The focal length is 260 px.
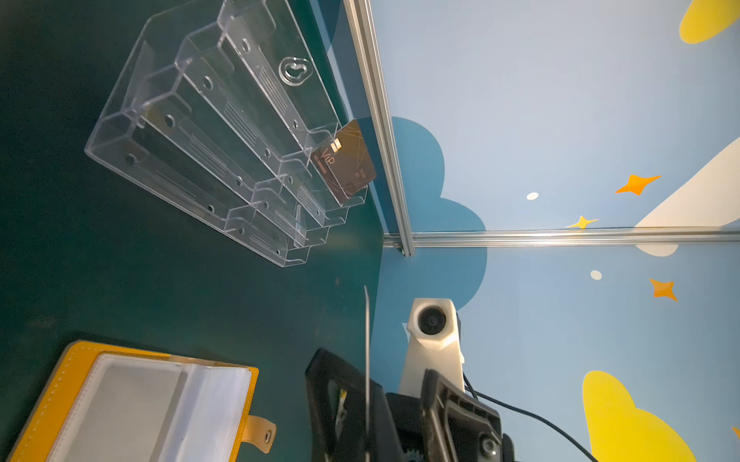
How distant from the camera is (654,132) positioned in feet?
1.546

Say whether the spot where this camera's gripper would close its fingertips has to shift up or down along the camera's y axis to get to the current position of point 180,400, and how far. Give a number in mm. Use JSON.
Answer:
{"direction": "down", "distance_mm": 45}

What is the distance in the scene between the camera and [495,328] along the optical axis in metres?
0.707

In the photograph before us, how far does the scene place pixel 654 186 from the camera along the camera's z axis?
569 mm

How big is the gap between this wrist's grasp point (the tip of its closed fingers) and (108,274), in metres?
0.167

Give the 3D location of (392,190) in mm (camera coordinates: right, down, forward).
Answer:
(67, -146, 609)

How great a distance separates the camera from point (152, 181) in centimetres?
17.2

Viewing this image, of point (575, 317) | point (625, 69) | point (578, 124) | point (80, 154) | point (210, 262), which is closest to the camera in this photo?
point (80, 154)

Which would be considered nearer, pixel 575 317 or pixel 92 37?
pixel 92 37

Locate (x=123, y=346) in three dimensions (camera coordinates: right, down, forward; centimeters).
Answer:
(-15.0, 5.1, 16.0)

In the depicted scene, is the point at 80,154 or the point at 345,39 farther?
the point at 345,39

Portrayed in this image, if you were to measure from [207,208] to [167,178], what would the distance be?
0.111 ft

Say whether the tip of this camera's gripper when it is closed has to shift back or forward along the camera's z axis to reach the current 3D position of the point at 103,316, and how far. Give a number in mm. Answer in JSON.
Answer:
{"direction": "forward", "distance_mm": 56}

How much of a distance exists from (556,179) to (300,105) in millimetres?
630

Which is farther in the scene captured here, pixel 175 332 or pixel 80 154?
pixel 175 332

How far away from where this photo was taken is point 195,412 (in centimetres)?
19.7

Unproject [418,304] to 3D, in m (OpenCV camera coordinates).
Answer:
(0.042, 0.034, 0.200)

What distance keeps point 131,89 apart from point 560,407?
85.1 centimetres

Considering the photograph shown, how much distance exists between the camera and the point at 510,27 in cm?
37.3

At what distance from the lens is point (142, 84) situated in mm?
146

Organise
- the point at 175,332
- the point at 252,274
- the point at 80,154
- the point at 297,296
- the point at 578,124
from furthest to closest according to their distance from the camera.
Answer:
1. the point at 578,124
2. the point at 297,296
3. the point at 252,274
4. the point at 175,332
5. the point at 80,154

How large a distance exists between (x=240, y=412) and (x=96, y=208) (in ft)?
0.625

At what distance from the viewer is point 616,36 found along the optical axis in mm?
365

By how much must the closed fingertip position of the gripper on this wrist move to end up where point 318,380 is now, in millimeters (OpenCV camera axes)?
(-18, -3, 13)

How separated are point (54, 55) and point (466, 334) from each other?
2.600 feet

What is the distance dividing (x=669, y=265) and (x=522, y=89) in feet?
2.068

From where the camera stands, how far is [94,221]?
146 millimetres
